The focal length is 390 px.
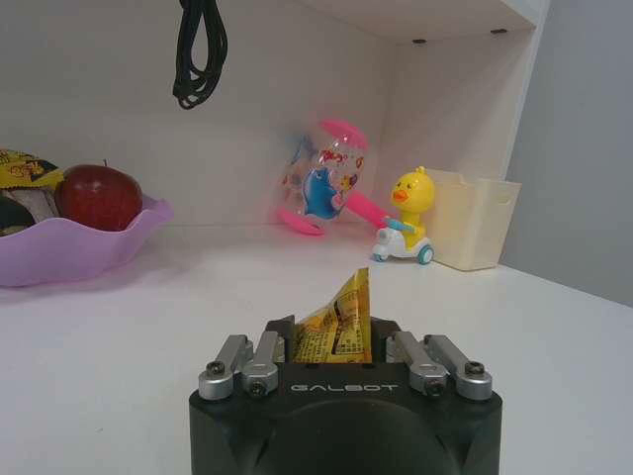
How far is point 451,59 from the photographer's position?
2.027ft

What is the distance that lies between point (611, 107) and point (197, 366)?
786mm

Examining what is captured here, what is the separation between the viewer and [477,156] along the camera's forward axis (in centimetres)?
60.0

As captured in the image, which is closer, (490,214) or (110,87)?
(110,87)

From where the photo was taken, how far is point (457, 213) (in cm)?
50.6

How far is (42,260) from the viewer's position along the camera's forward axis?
0.27 metres

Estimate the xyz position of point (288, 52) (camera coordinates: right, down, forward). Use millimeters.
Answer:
(-34, -272, 558)

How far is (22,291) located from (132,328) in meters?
0.10

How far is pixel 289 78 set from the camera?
0.57m

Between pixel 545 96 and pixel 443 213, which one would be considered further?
pixel 545 96

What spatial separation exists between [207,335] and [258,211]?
35.7 cm

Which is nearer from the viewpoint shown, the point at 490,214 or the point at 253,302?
the point at 253,302

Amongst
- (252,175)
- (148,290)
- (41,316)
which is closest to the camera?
(41,316)

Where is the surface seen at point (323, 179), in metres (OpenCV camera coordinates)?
(0.017, -0.087, 0.550)

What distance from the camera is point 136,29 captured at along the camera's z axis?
0.43 metres

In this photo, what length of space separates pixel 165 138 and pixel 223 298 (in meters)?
0.26

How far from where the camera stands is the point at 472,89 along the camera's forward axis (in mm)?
597

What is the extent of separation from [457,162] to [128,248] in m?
0.51

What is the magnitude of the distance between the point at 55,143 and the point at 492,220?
1.740 feet

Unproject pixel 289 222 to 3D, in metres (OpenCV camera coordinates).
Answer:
(-0.035, -0.029, 0.607)

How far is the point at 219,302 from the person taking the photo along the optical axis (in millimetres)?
319

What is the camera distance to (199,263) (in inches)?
15.76

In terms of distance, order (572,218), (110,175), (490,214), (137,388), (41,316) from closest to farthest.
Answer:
(137,388) → (41,316) → (110,175) → (490,214) → (572,218)
